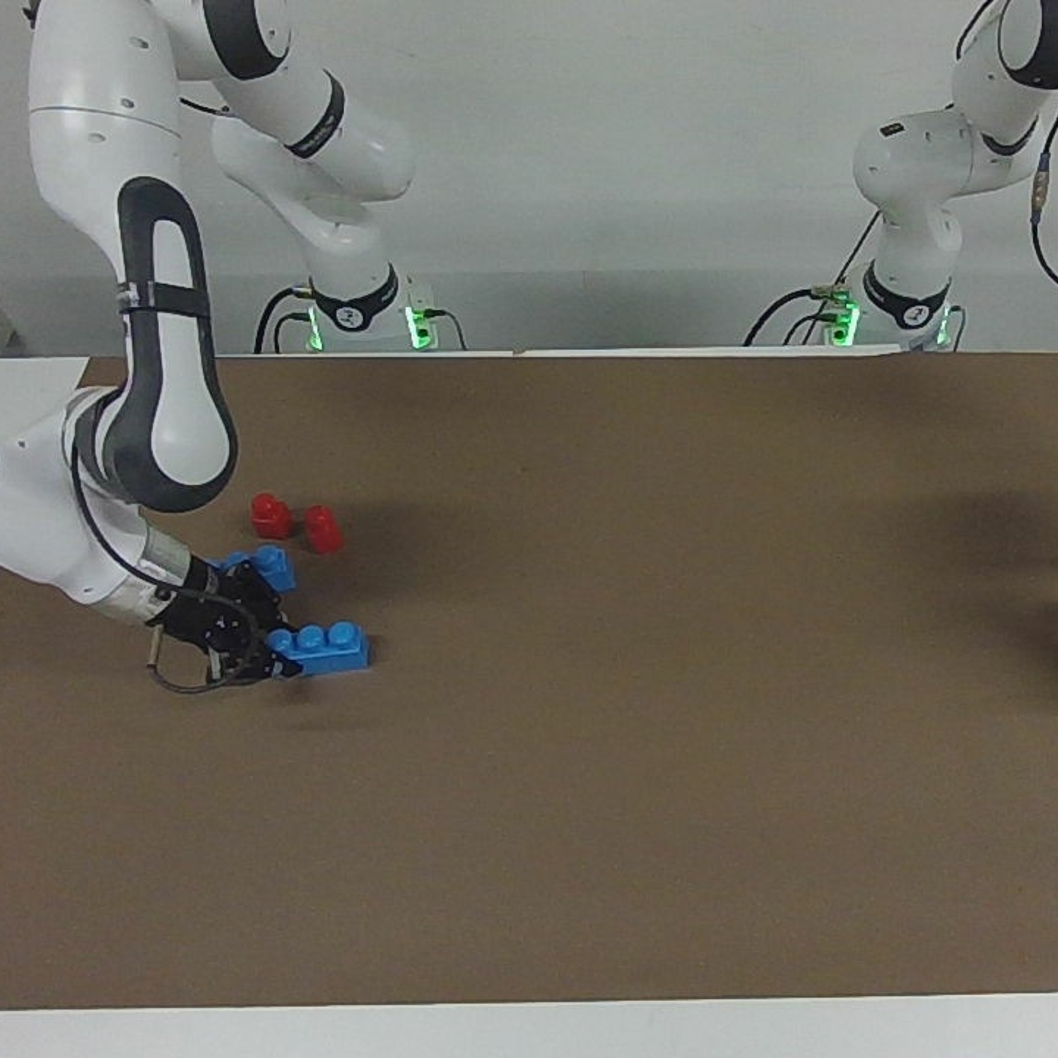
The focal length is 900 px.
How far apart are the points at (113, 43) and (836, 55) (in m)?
1.215
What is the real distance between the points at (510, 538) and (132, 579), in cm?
41.8
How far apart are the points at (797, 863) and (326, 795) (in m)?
0.461
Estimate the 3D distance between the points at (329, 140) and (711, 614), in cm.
70.4
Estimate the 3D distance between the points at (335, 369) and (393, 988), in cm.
78.1
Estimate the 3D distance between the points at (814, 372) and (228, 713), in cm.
83.7
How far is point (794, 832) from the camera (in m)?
0.873
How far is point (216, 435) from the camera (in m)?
0.719
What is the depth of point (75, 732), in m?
0.918
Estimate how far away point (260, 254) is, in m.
1.822
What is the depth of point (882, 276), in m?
1.300
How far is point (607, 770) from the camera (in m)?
0.903
